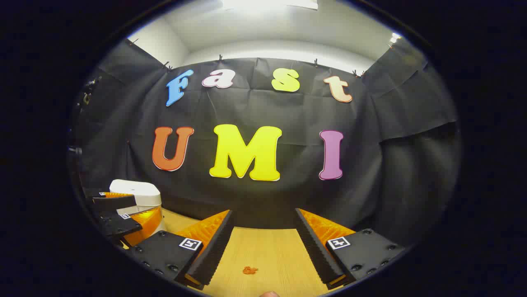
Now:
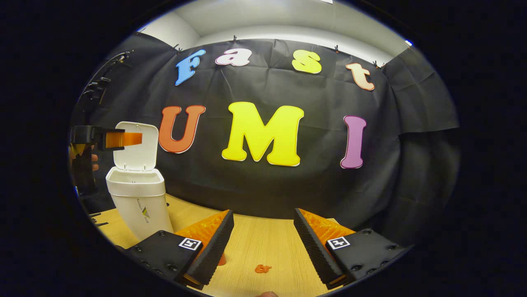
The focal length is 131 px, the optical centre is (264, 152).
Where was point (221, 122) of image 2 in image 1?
[208, 143]
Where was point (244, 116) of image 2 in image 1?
[228, 137]
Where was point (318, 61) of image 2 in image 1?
[296, 78]
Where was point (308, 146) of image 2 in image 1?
[287, 162]
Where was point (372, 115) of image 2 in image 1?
[350, 126]
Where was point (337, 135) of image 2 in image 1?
[315, 149]
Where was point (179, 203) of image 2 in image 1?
[173, 216]
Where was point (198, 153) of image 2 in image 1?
[189, 171]
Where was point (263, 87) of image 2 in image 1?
[245, 108]
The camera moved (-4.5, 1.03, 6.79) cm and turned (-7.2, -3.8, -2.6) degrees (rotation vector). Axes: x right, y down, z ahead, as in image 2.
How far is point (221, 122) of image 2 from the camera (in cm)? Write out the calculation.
Match in image 1: (208, 143)
Lens distortion: too large to triangulate
Depth by eye: about 59.1 cm
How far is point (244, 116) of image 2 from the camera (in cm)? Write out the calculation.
Match in image 1: (228, 137)
Lens distortion: too large to triangulate
Depth by eye: about 58.2 cm
